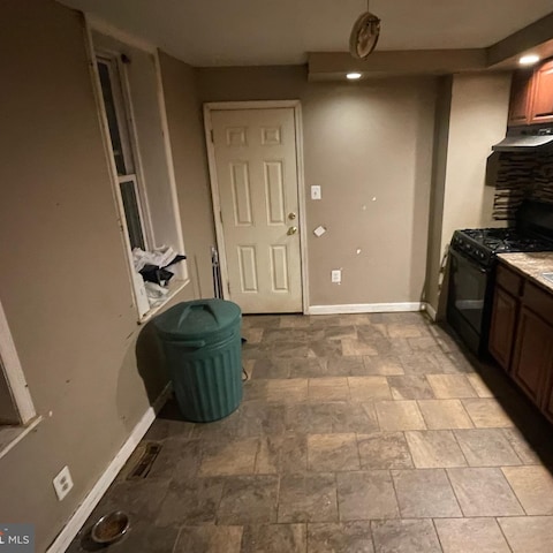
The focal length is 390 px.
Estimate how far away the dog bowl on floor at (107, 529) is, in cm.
179.7
